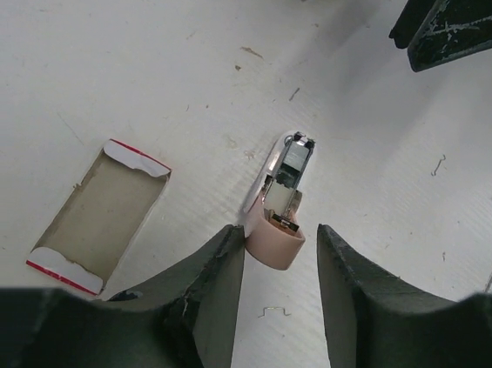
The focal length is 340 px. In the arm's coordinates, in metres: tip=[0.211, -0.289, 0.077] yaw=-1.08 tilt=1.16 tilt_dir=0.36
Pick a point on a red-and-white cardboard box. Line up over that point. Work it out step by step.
Red-and-white cardboard box: pixel (82, 246)
Spot straight below the gripper: (279, 232)
Offset right in the picture ≈ -0.090 m
Offset up in the picture ≈ -0.004 m
Picture right, in the arm's axes = (cos(yaw), sin(yaw)) = (cos(-1.08), sin(-1.08)) = (0.471, -0.882)
Picture up, in the arm's axes = (-sin(yaw), cos(yaw)) = (0.882, 0.471)
Move = offset right × picture right + offset up × picture up = -0.090 × (0.471, -0.882) + (-0.004) × (0.882, 0.471) = (-0.046, 0.077) m
New position = tip + move = (0.211, -0.289) + (-0.046, 0.077) = (0.165, -0.212) m
Distance to move = √((-0.046)² + 0.077²) = 0.090 m
Lined up already (within 0.02 m)? 0.090 ≥ 0.02, so no
